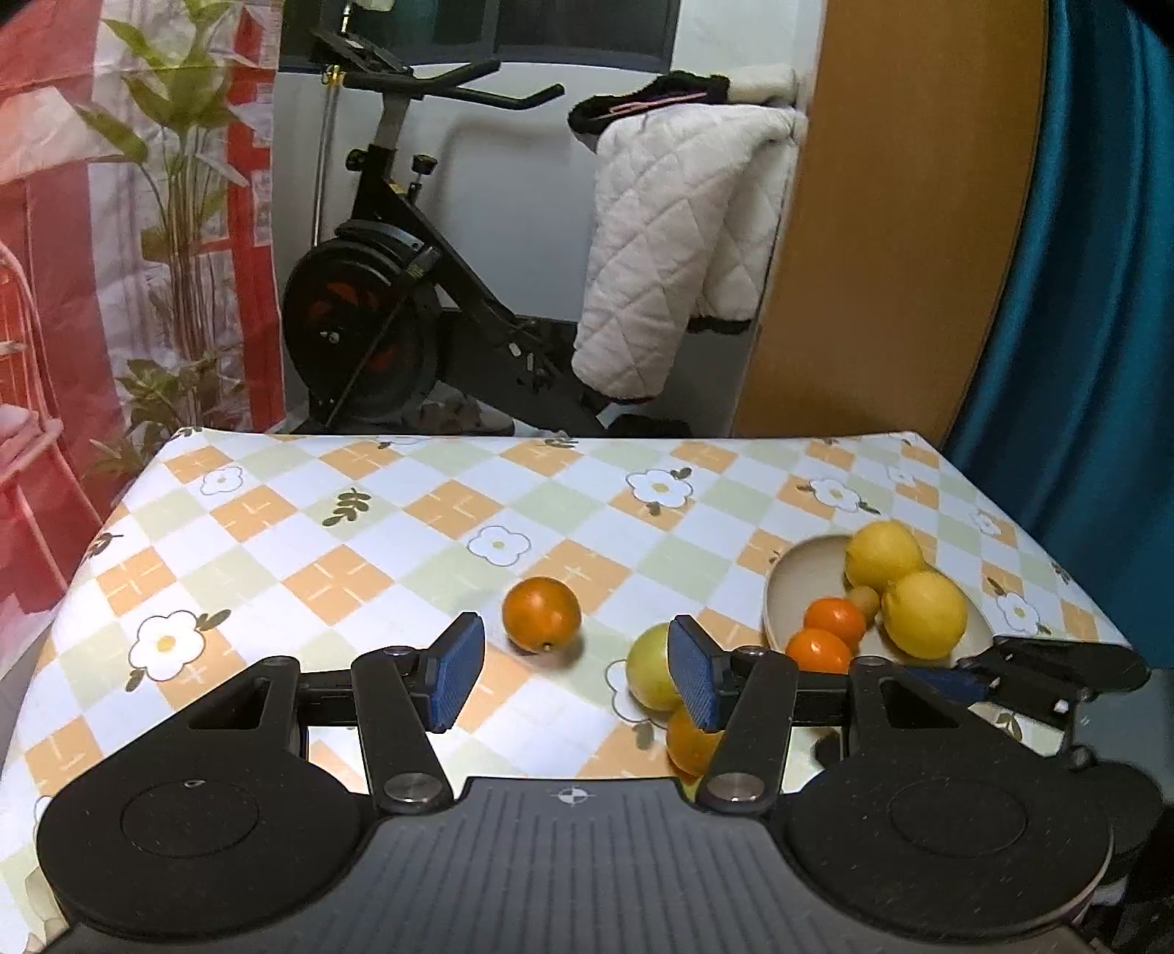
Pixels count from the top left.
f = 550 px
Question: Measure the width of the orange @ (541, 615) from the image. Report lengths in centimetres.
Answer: Approximately 4 cm.

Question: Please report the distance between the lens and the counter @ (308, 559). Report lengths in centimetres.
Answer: Estimated at 34 cm.

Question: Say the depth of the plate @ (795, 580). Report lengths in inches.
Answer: Looks like 14 in.

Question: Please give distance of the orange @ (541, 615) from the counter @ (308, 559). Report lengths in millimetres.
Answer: ~171 mm

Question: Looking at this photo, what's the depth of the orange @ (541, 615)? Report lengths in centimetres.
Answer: Roughly 29 cm.

